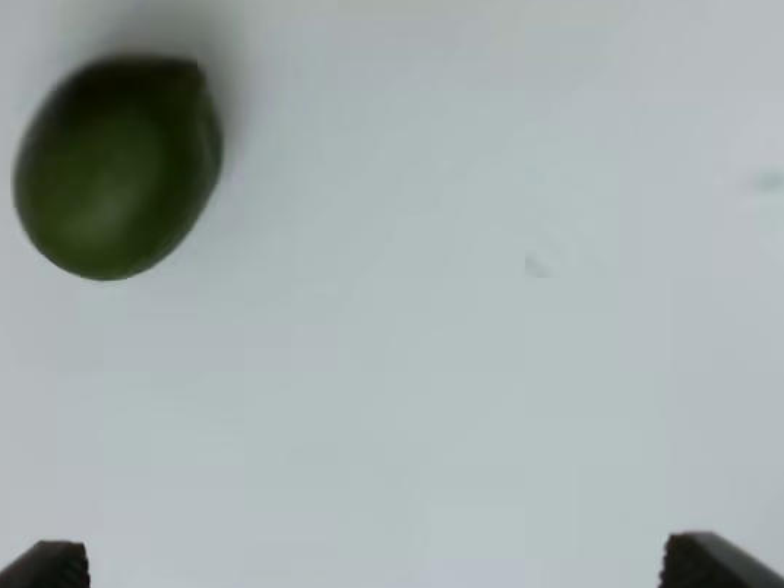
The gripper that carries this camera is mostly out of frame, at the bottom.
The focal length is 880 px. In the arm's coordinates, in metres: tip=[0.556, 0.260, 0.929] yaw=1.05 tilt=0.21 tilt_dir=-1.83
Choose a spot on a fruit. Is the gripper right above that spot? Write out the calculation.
Fruit: at (119, 166)
Where the gripper would land: (471, 188)
Offset right in the picture ≈ -0.089 m
Offset up in the picture ≈ 0.023 m
Picture right, in the arm's axes = (cos(yaw), sin(yaw)) = (cos(1.05), sin(1.05)) = (0.498, 0.867)
Picture up, in the arm's axes = (-sin(yaw), cos(yaw)) = (-0.867, 0.498)
Move = offset right × picture right + offset up × picture up = -0.089 × (0.498, 0.867) + 0.023 × (-0.867, 0.498) = (-0.064, -0.066) m
Goal = tip + move = (0.556, 0.260) + (-0.064, -0.066) = (0.492, 0.194) m
Length of the move = √((-0.064)² + (-0.066)²) = 0.092 m
Lined up (within 0.02 m)? 0.092 ≥ 0.02, so no
